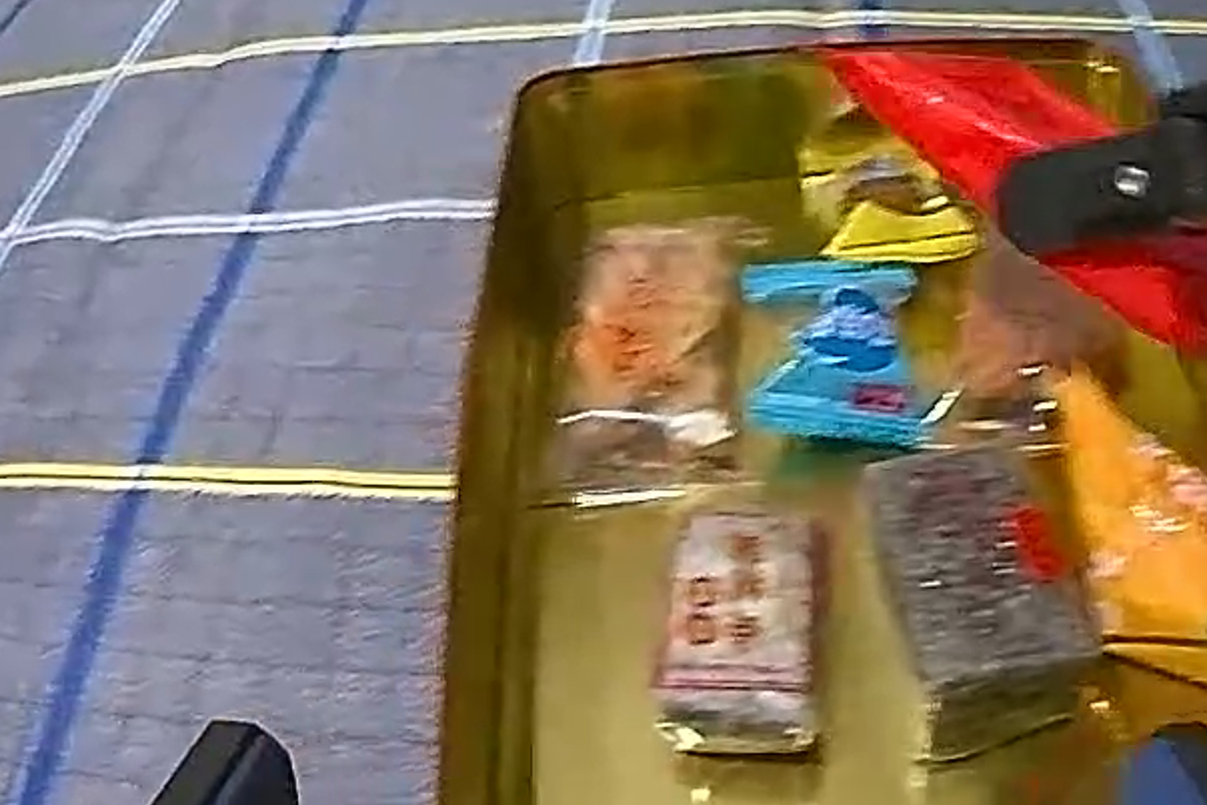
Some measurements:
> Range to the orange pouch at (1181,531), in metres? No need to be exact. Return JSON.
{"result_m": 0.24}
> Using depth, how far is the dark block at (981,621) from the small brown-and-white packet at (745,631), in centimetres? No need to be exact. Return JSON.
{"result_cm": 5}
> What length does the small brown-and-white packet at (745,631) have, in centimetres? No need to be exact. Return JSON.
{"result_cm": 5}
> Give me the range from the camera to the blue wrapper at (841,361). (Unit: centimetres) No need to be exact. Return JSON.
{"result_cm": 29}
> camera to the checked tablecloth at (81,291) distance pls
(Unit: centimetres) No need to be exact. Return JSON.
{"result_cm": 37}
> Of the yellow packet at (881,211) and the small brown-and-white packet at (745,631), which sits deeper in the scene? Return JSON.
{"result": "yellow packet"}
